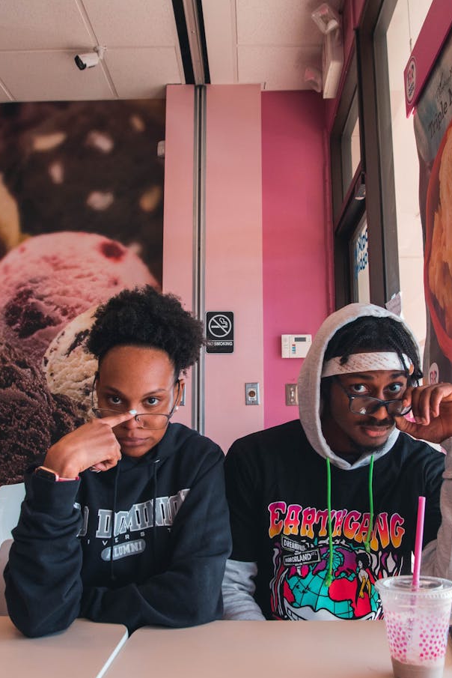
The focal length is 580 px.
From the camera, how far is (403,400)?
1240mm

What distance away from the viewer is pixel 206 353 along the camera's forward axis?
11.5 feet

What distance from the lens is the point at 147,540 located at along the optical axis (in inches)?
48.1

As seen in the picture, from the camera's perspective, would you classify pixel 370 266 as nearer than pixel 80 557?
No

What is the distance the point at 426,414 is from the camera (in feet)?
3.84

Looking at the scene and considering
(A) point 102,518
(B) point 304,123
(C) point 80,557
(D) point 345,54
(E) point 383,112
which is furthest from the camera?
(B) point 304,123

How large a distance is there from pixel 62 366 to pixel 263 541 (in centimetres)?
257

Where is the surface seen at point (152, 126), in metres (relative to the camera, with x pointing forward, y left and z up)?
(3.89, 0.49, 1.41)

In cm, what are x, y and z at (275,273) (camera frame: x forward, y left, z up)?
(360, -31, 40)

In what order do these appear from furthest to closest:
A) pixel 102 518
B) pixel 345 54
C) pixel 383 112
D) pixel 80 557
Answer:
pixel 345 54 > pixel 383 112 > pixel 102 518 > pixel 80 557

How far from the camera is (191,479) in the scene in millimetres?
1272

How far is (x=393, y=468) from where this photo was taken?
1364mm

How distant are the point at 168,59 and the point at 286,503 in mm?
3062

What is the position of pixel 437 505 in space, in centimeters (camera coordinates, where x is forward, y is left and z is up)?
(129, -48, -38)

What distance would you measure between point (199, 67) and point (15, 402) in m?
2.36

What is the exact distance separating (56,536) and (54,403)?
2.70 metres

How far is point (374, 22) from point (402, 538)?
2394mm

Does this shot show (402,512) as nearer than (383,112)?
Yes

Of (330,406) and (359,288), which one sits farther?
(359,288)

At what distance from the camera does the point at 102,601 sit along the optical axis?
41.1 inches

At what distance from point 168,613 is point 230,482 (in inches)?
16.9

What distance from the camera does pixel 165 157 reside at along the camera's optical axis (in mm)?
3768

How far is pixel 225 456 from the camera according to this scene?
1.48 meters
